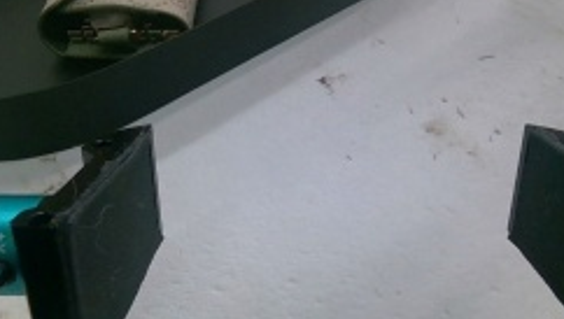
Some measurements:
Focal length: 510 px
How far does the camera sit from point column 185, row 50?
about 19.9 cm
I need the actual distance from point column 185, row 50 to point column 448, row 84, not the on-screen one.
about 11.6 cm
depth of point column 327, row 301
about 15.6 cm
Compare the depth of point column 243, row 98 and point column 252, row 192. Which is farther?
point column 243, row 98
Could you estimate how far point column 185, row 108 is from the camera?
about 21.1 cm
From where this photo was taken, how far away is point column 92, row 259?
about 7.7 cm
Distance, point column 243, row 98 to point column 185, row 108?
about 2.5 cm
